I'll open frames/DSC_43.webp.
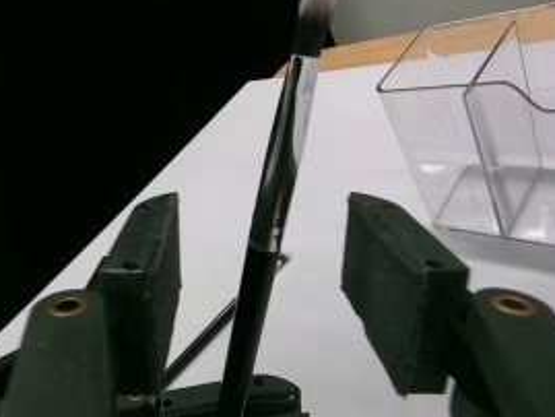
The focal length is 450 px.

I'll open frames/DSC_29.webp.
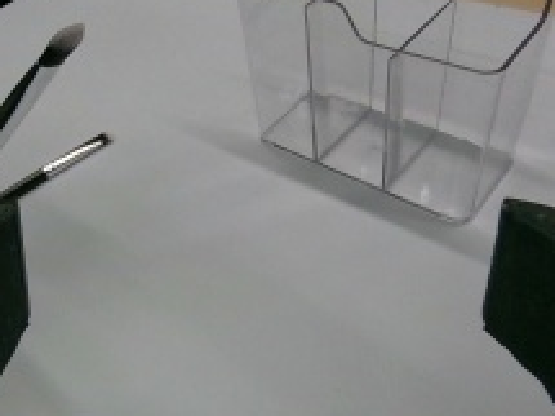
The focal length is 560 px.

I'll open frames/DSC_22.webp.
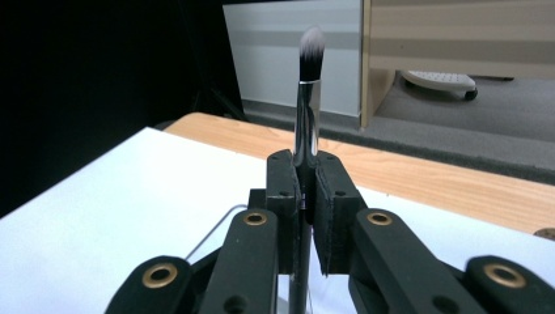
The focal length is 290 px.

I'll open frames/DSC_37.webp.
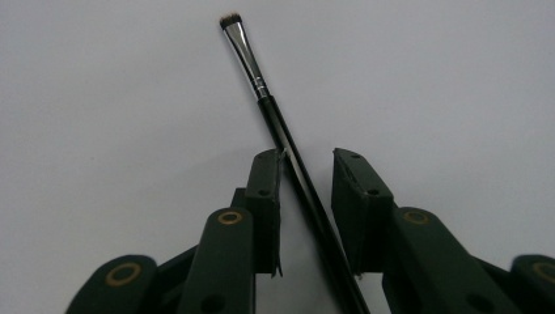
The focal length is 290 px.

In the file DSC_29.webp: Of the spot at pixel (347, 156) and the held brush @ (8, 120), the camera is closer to the held brush @ (8, 120).
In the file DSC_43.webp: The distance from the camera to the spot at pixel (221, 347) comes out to 290 millimetres.
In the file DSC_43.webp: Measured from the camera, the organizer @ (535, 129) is 195 millimetres away.
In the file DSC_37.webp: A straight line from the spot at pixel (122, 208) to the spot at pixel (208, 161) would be 38 millimetres long.
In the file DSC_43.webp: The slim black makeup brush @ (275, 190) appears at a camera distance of 89 millimetres.
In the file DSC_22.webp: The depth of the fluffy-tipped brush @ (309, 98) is 86 millimetres.
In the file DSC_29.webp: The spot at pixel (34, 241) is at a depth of 297 millimetres.
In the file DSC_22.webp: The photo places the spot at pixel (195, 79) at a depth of 1448 millimetres.
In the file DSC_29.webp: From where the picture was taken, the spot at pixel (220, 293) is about 263 millimetres away.
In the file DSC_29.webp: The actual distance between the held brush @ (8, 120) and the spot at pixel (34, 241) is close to 163 millimetres.
